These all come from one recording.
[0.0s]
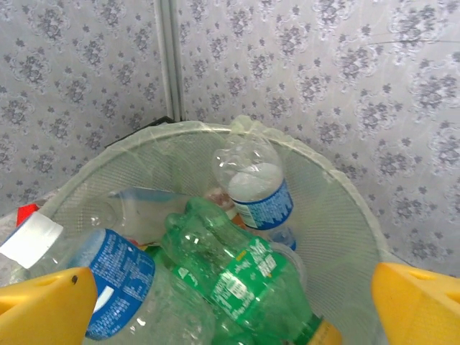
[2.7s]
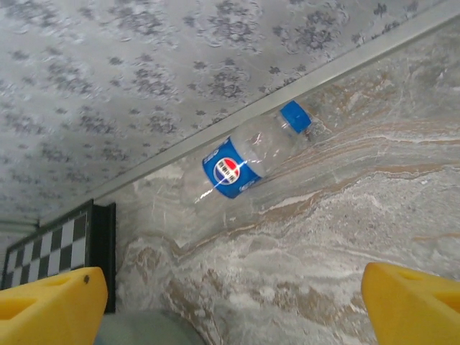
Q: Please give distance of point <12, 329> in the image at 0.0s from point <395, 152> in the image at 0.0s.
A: 49.4 centimeters
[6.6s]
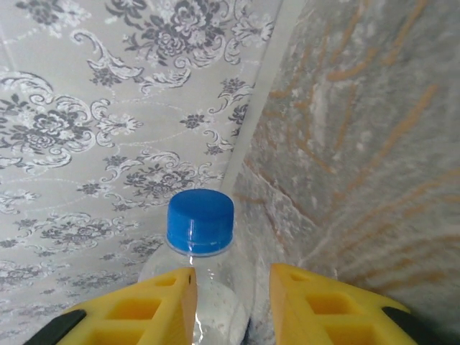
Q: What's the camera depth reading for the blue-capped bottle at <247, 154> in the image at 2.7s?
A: 27.0 centimeters
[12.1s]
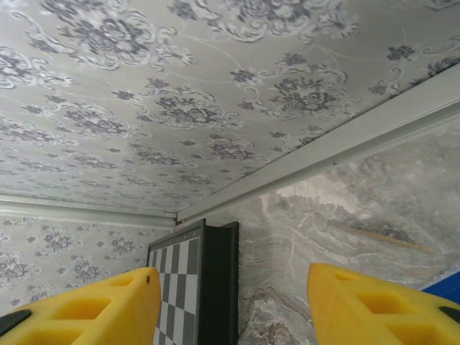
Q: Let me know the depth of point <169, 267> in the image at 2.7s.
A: 37.0 centimeters
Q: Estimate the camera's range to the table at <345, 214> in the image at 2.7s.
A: 25.4 centimeters
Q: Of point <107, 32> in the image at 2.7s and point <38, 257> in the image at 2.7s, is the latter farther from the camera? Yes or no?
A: yes
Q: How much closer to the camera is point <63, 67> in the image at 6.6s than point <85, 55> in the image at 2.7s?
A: 15.3 centimeters
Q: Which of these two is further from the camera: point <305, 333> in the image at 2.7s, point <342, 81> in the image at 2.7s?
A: point <342, 81> in the image at 2.7s
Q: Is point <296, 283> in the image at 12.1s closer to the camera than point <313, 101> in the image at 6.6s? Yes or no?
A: no
